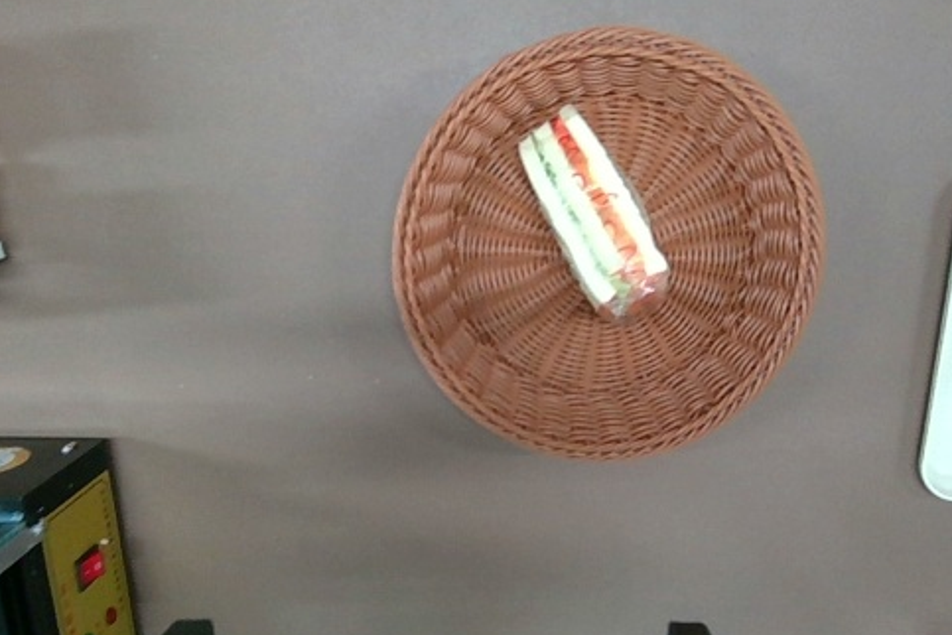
Q1. From the camera's view, is it false that the sandwich is to the left of the gripper?
A1. Yes.

Q2. Which of left or right would make the claim 'the sandwich isn't on the gripper's ___' the truth, judging by the camera view?
A2. Left.

